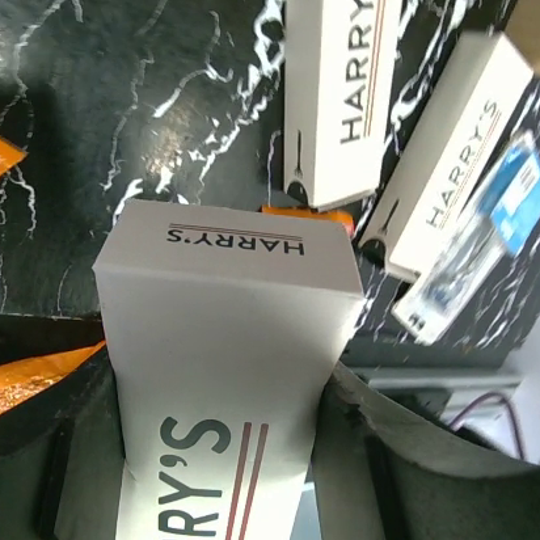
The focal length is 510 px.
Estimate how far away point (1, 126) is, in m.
0.222
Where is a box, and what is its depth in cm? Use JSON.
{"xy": [341, 19], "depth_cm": 25.5}
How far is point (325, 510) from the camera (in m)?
0.121
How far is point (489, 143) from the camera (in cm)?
37.5
